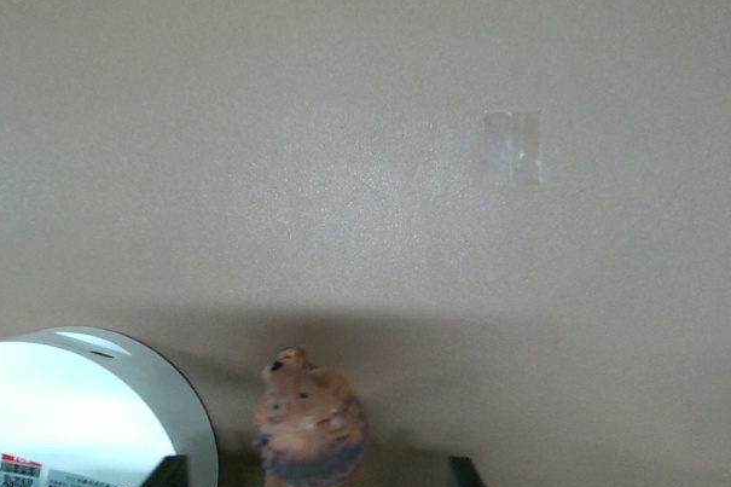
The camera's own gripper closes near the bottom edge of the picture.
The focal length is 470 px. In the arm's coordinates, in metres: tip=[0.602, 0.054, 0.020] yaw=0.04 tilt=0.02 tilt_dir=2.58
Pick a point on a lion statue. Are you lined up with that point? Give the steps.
Lion statue: pixel (307, 450)
Going straight down, the gripper lands at: (318, 469)
Error right in the picture ≈ 0.002 m
Error up in the picture ≈ 0.026 m
Picture right, in the arm's axes = (cos(yaw), sin(yaw)) = (cos(0.04), sin(0.04)) = (0.999, 0.040)
Picture up, in the arm's axes = (-sin(yaw), cos(yaw)) = (-0.040, 0.999)
Move = error right × picture right + error up × picture up = 0.002 × (0.999, 0.040) + 0.026 × (-0.040, 0.999) = (0.001, 0.026) m
Target = tip + move = (0.602, 0.054) + (0.001, 0.026) = (0.603, 0.080) m
Length of the move = √(0.001² + 0.026²) = 0.026 m
Lined up (within 0.02 m)? 0.026 ≥ 0.02, so no
